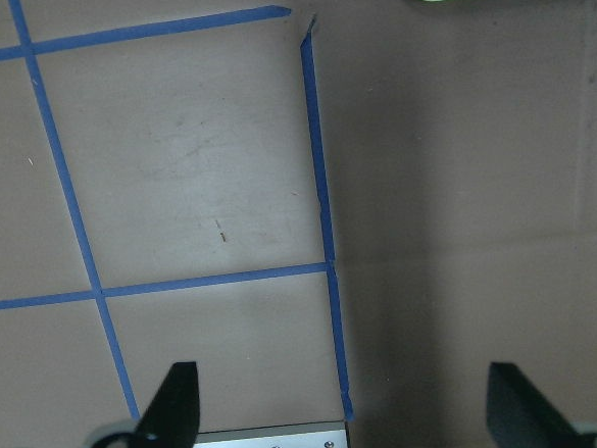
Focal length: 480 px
Work out how far the surface at (304, 245) is from the camera's viewpoint. (in millimetres) Reply in plain English. Around 469 mm.
Relative to the camera, is the surface at (388, 40) nearer than the surface at (410, 277)? True or false? true
How far away does the surface at (481, 110) sit from the point where this was shot, in millimetres? Reply in plain English. Around 425 mm.
distance from camera to the surface at (586, 395), in millimetres? Reply in plain English. Around 529 mm.
Give an estimate of the distance between the surface at (147, 202) and the surface at (481, 110). (in millimetres) Reply in plain English. Around 319 mm, point to point.
Judging from the image, how far is the surface at (440, 178) from the surface at (304, 245), in millimetres? Reply in plain English. Estimated: 144 mm.
Depth reading at the surface at (147, 202), in millimetres? Reply in plain English. Maybe 455 mm.
